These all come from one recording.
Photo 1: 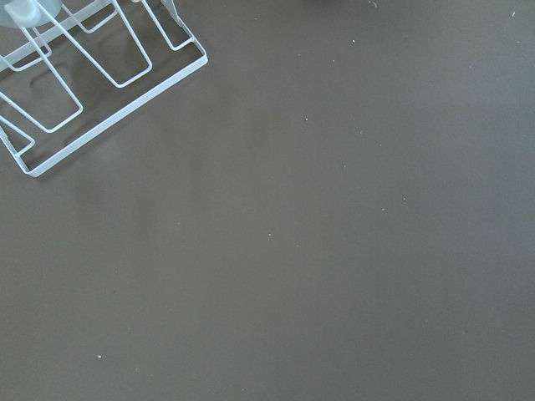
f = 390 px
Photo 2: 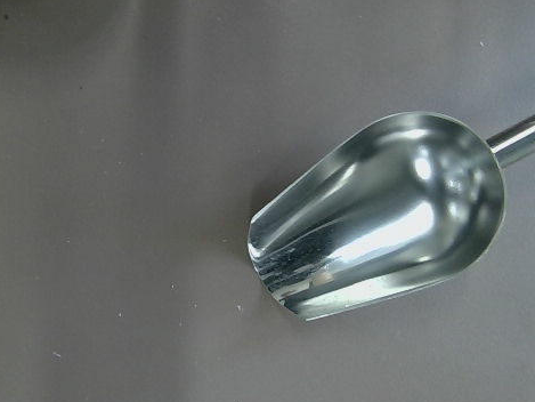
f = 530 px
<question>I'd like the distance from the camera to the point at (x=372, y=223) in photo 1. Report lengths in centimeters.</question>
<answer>40.3 cm</answer>
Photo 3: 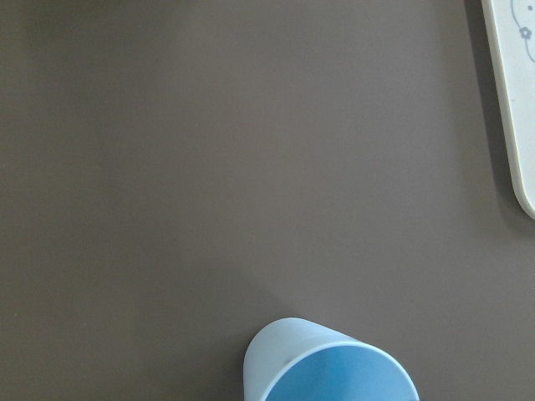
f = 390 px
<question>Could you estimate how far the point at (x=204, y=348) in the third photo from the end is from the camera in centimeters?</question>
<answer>37.6 cm</answer>
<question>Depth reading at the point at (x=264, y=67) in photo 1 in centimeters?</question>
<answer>43.4 cm</answer>
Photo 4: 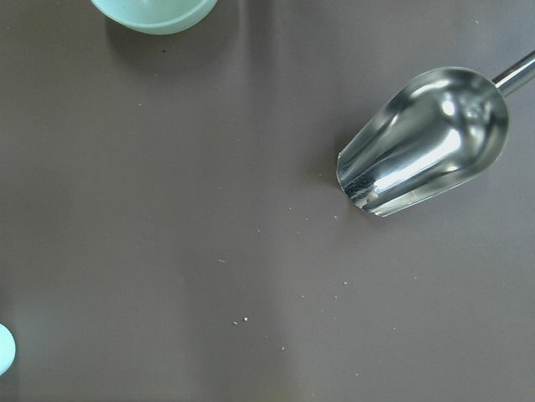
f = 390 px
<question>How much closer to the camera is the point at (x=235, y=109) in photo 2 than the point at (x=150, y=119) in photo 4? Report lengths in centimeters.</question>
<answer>5.0 cm</answer>
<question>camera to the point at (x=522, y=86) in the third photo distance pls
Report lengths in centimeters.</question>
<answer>28.7 cm</answer>
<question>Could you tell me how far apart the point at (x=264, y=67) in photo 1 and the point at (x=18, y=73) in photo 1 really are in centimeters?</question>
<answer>27.2 cm</answer>
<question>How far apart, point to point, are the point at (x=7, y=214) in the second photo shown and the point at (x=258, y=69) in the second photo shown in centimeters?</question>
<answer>18.2 cm</answer>
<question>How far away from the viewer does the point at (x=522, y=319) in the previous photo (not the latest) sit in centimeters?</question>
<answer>28.0 cm</answer>
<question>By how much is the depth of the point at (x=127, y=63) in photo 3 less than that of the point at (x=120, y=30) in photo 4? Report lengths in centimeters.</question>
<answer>16.0 cm</answer>
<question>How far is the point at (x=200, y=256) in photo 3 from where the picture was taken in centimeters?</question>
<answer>23.3 cm</answer>
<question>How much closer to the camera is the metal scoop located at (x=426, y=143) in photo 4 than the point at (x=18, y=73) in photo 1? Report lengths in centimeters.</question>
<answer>8.9 cm</answer>
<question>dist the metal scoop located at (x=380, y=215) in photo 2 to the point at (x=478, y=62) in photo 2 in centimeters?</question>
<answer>12.0 cm</answer>
